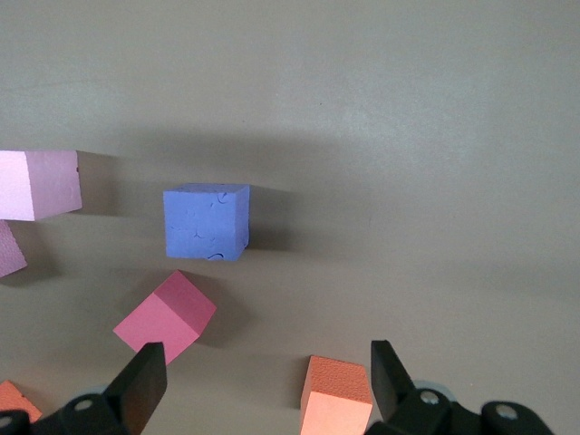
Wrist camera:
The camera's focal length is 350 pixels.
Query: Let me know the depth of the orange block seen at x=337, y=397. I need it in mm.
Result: Its depth is about 326 millimeters.
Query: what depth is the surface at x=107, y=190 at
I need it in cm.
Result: It's roughly 35.7 centimeters from the lens.
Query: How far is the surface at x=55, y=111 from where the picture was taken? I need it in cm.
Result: I'd say 34.2 centimeters.
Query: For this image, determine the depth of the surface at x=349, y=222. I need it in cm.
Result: Maybe 34.8 centimeters.
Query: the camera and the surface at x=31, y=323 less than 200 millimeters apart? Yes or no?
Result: no
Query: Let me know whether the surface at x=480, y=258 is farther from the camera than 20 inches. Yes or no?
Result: no
